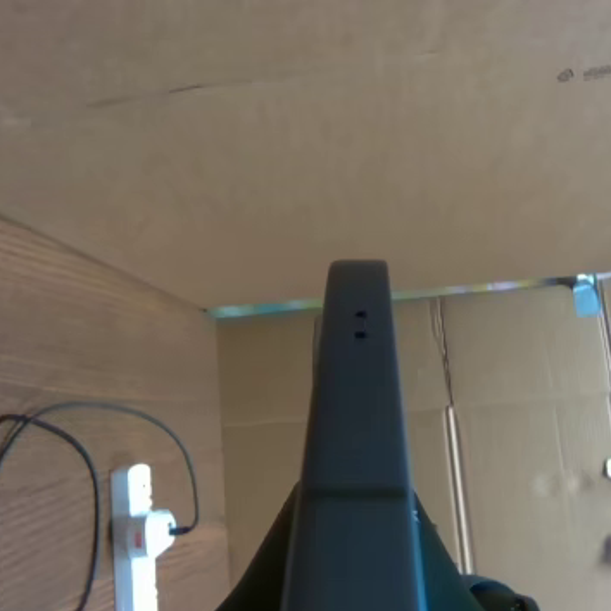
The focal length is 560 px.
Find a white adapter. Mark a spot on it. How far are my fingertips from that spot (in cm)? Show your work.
Where the fingertips would meet: pixel (358, 510), depth ~ 9.5 cm
White adapter: pixel (145, 525), depth ~ 65.4 cm
Forward = object depth - fingertip depth = 65.4 - 9.5 = 55.9 cm
Right of the fingertips ~ -25.5 cm
Down from the fingertips ~ 21.7 cm
Total distance = sqrt(forward**2 + right**2 + down**2) = sqrt(55.9**2 + (-25.5)**2 + 21.7**2) = 65.2 cm
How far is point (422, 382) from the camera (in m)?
1.063
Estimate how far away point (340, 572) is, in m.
0.063
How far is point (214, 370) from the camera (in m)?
1.083
